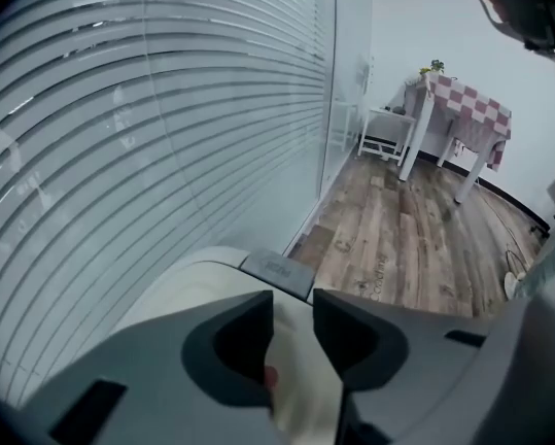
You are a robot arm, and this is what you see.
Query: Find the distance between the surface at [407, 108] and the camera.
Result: about 1.292 meters
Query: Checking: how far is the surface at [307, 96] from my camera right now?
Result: about 0.347 meters
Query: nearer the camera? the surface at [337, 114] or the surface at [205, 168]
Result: the surface at [205, 168]
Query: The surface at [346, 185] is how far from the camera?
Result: about 1.079 meters
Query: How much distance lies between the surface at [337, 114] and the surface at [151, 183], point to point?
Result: about 0.808 meters
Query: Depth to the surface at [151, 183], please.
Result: about 0.140 meters
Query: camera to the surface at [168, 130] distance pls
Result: about 0.132 meters
